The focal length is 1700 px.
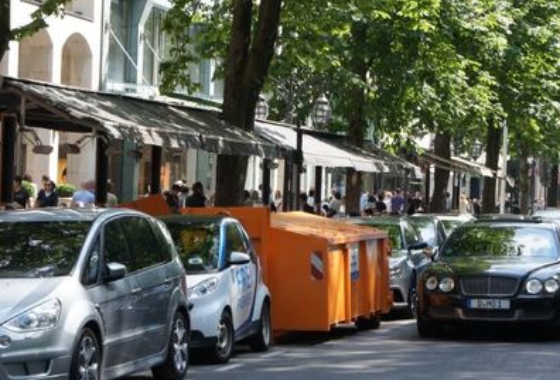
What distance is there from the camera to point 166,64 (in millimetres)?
35395

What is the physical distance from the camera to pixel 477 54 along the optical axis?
1639 inches

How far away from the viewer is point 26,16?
41.1 m

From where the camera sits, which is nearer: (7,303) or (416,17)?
(7,303)

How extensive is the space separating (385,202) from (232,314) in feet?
115

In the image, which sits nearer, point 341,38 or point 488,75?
point 341,38

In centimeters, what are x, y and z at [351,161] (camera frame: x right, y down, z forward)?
(154, -61, 3661)

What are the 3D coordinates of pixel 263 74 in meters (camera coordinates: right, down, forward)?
(-0.29, -2.04, 29.85)

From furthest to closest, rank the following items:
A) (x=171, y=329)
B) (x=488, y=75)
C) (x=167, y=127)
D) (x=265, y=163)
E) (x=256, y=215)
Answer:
(x=488, y=75)
(x=265, y=163)
(x=167, y=127)
(x=256, y=215)
(x=171, y=329)

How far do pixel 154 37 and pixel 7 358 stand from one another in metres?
39.4

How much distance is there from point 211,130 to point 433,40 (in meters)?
10.7

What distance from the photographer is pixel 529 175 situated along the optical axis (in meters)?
72.6

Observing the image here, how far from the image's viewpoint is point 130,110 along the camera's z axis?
25.6 meters

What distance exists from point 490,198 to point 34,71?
2072 centimetres

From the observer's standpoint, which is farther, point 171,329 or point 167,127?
point 167,127

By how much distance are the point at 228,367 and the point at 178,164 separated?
38.0m

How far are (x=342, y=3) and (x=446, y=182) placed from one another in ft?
84.9

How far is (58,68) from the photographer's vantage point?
146ft

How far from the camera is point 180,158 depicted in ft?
182

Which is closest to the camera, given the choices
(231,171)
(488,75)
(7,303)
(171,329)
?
(7,303)

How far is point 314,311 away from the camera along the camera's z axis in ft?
68.9

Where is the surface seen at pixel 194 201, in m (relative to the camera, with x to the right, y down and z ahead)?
(-1.61, 0.21, 32.12)

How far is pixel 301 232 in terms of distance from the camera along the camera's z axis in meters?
21.1
